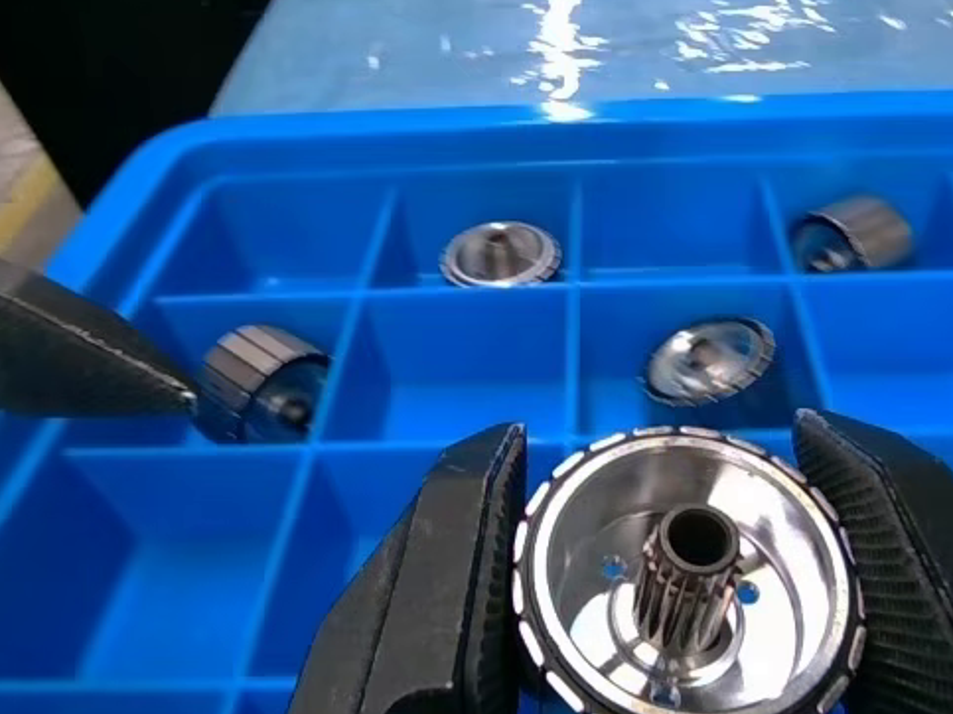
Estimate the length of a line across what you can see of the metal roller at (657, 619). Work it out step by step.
Actual size ~ 3.4 cm
Edge pixels: (524, 648), (852, 577)
Apparent size = sqrt((852 - 524)**2 + (648 - 577)**2) = 336 px
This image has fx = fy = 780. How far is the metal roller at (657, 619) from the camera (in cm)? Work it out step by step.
Depth = focal length * actual size / apparent size = 780 * 3.4 / 336 = 7.9 cm
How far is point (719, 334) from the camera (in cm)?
18.6
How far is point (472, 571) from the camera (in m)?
0.07
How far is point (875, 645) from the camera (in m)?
0.08
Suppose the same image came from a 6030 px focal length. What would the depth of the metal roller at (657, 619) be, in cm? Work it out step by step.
Depth = focal length * actual size / apparent size = 6030 * 3.4 / 336 = 61.0 cm
